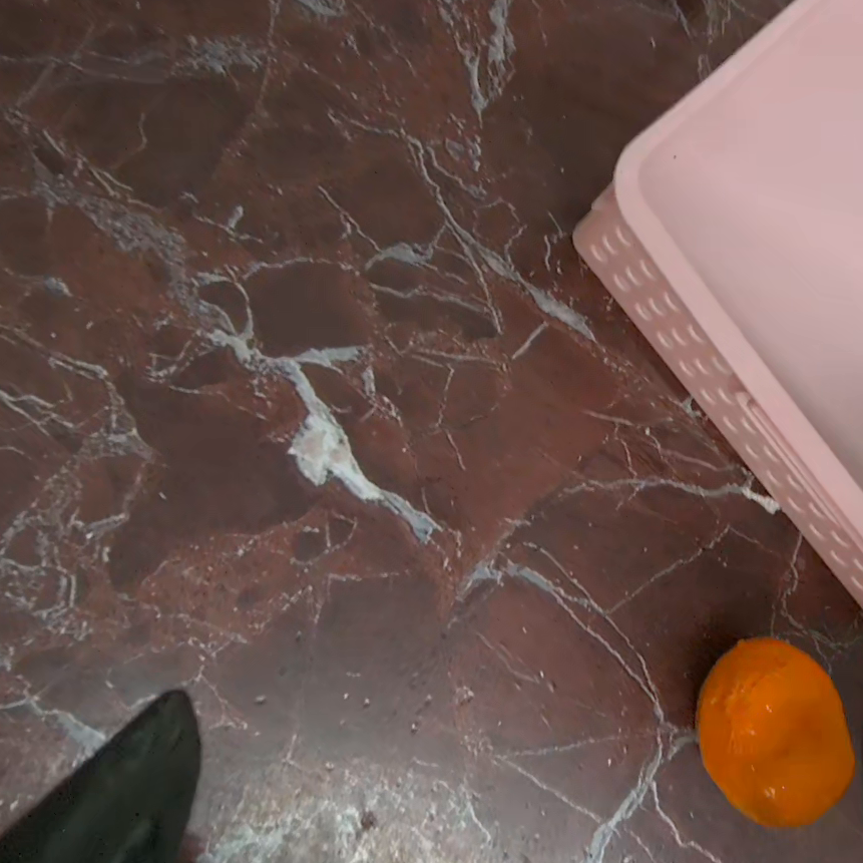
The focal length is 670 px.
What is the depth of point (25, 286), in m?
0.245
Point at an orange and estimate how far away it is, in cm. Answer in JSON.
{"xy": [776, 743], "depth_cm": 25.7}
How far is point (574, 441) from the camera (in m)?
0.294
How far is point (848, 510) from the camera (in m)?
0.232
